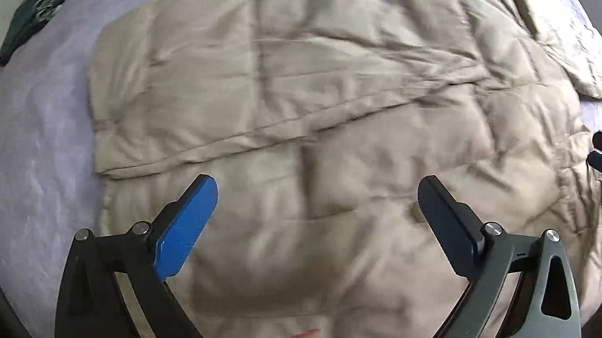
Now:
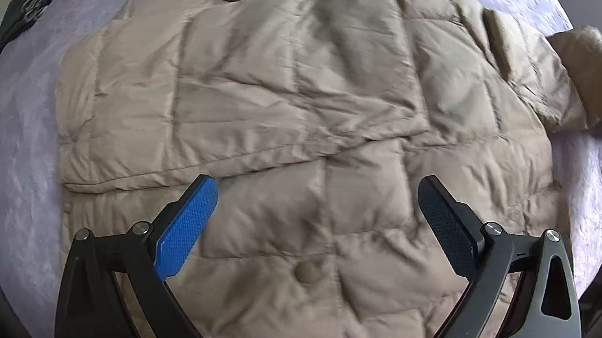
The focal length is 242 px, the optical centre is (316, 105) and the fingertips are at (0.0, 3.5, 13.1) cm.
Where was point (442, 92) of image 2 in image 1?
[492, 46]
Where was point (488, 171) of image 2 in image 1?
[539, 108]
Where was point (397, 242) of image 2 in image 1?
[489, 170]
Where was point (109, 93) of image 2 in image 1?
[172, 60]
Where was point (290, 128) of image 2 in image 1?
[386, 75]
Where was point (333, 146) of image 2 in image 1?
[425, 88]
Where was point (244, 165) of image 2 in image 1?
[348, 112]
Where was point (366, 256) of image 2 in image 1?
[466, 187]
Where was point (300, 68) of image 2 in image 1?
[382, 25]
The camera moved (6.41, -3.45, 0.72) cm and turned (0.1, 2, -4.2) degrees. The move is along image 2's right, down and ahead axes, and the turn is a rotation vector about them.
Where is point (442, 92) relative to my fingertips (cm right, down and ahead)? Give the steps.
Match in image 1: (492, 46)
Lens distortion: too large to triangulate
Depth ≈ 19.0 cm
Right of the camera ≈ 10.9 cm
Down from the camera ≈ -1.2 cm
Offset = (right, down, depth) - fingertips = (10.9, -1.2, 19.0) - (0.0, 3.5, 13.1) = (10.9, -4.7, 5.9) cm
Between the fingers? no
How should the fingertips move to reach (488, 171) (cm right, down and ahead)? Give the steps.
Match in image 1: (539, 108)
Lens distortion: too large to triangulate
Depth ≈ 16.1 cm
Right of the camera ≈ 14.6 cm
Down from the camera ≈ 5.5 cm
Offset = (right, down, depth) - fingertips = (14.6, 5.5, 16.1) - (0.0, 3.5, 13.1) = (14.6, 2.0, 3.0) cm
Between the fingers? no
